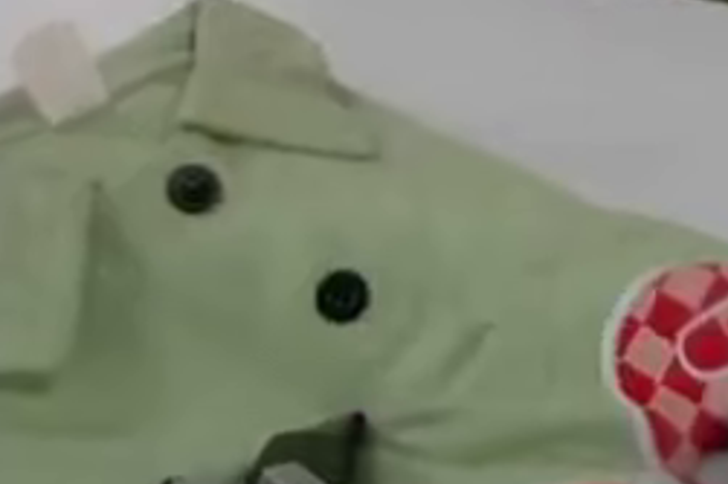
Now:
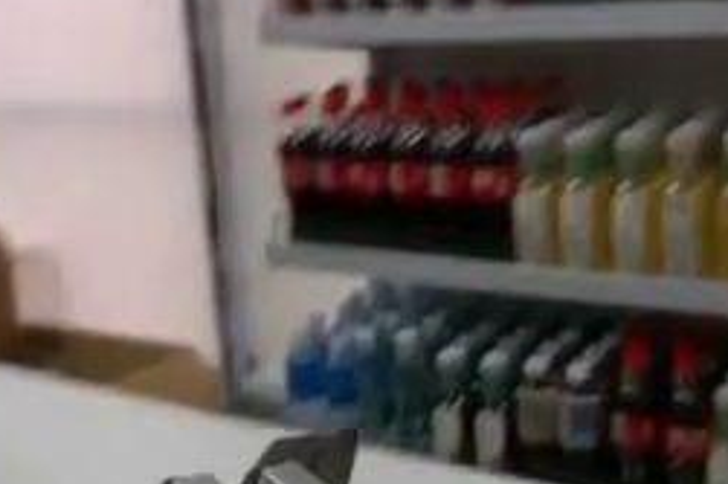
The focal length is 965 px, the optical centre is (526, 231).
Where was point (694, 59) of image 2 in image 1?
out of view
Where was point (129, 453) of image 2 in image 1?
out of view
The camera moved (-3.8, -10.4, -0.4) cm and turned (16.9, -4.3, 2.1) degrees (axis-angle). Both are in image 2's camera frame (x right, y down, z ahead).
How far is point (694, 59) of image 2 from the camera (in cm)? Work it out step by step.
Same point in image 1: out of view, so can't triangulate
Depth ≈ 106.5 cm
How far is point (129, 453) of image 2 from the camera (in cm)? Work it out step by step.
Same point in image 1: out of view, so can't triangulate
Depth ≈ 56.0 cm
